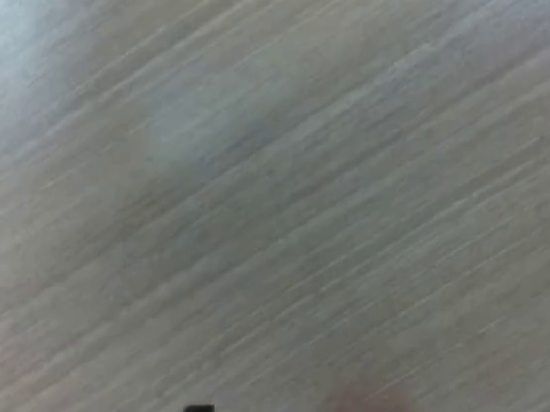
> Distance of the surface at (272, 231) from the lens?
~17.0 centimeters.
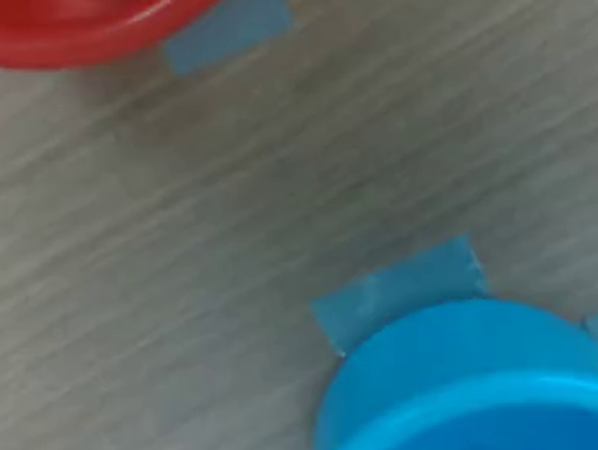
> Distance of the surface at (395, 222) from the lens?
~24.8 centimeters.
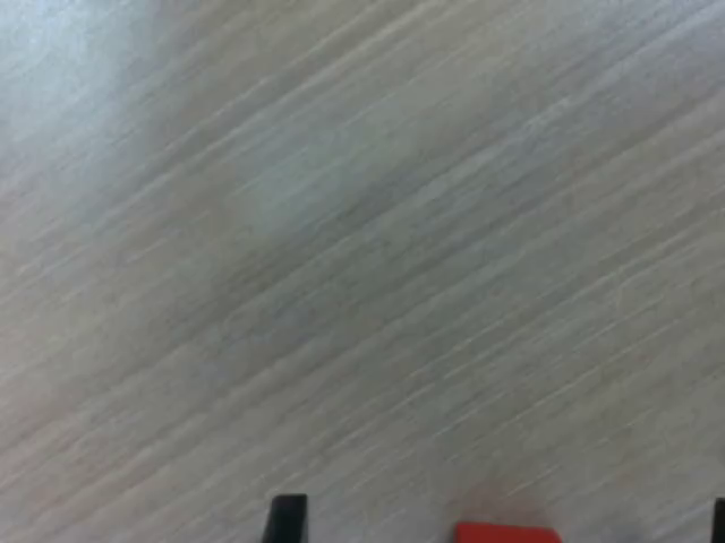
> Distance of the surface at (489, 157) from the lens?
~16.7 centimeters.
